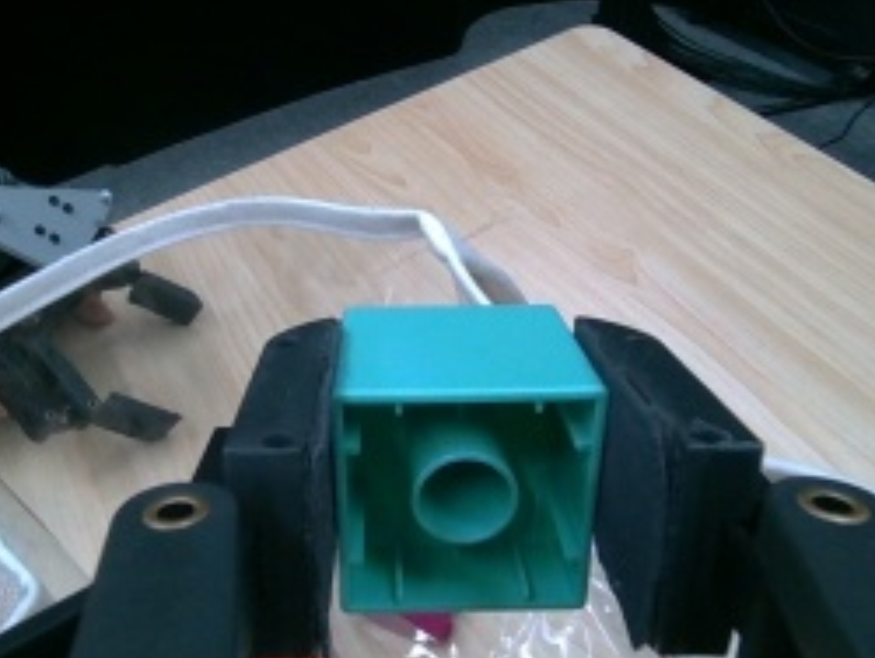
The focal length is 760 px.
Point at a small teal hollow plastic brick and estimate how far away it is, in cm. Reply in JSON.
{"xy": [470, 397], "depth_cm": 8.5}
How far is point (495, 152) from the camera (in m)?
0.543
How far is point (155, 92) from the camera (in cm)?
134.9
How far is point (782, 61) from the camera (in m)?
1.560
